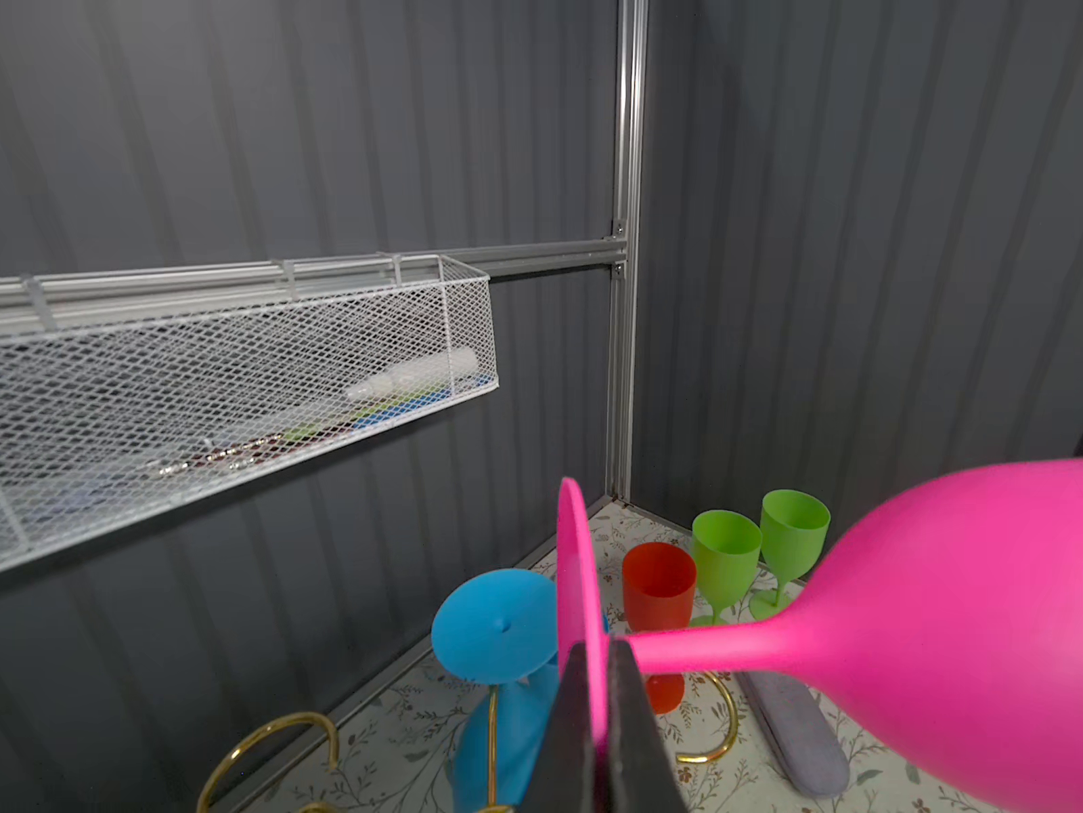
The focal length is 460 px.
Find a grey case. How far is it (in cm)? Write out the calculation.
Location: (802, 743)
Opposite edges: (769, 744), (823, 716)
Apparent size = √((823 - 769)² + (744 - 716)²) = 61 px
True size ≈ 6.5 cm
Depth = focal length × true size / apparent size = 460 × 6.5 / 61 = 49.0 cm
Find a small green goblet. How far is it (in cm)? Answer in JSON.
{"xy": [725, 534], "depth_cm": 59.2}
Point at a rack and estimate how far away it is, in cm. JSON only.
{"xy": [107, 419], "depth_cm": 26.1}
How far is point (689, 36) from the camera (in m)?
0.644
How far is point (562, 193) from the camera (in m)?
0.662
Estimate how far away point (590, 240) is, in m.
0.740
